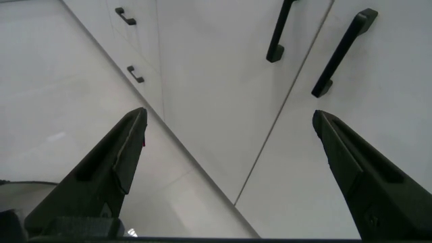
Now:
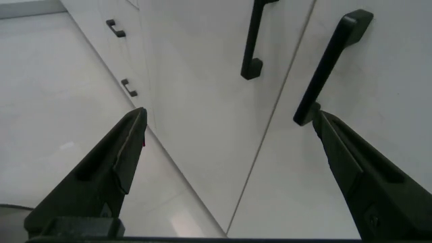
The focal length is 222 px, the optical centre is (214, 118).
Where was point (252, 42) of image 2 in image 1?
[279, 31]
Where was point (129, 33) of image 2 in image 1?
[140, 21]
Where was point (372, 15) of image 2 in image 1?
[377, 12]
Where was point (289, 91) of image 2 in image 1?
[306, 72]
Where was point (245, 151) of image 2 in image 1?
[260, 126]
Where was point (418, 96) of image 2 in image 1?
[407, 72]
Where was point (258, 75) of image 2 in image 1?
[279, 59]
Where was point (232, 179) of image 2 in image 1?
[245, 153]
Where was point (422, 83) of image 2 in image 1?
[410, 62]
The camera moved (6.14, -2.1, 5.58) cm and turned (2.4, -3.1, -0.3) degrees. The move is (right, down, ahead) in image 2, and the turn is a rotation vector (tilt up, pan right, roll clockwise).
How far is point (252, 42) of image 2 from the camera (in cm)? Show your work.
Same point in image 1: (279, 31)
Lens distortion: small
Corrected for the turn = (279, 31) rotated by (-2.4, 3.1, 0.3) degrees = (292, 41)
Disparity in x = 292 - 252 = 40 px
Pixels from centre = 292 - 214 = 78 px
Depth = (focal length * move right - pixels from centre * move ahead) / disparity = (222 * 6.14 - 78 * 5.58) / 40 = (1363.08 - 435.24) / 40 = 927.84 / 40 = 23.2 cm
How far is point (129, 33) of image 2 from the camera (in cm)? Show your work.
Same point in image 1: (140, 21)
Lens distortion: small
Corrected for the turn = (140, 21) rotated by (-2.4, 3.1, 0.3) degrees = (155, 33)
Disparity in x = 155 - 129 = 26 px
Pixels from centre = 155 - 214 = -59 px
Depth = (focal length * move right - pixels from centre * move ahead) / disparity = (222 * 6.14 - (-59) * 5.58) / 26 = (1363.08 - (-329.22)) / 26 = 1692.3 / 26 = 65.1 cm
